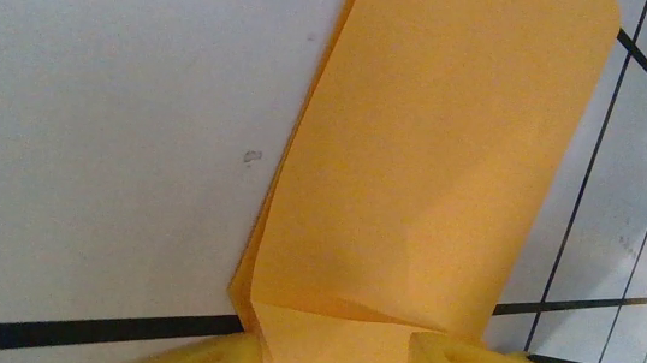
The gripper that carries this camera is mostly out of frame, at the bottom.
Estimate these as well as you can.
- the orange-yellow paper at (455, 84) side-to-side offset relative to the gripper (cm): 2.8 to the right
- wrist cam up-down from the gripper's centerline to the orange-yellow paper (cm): 4.3 up
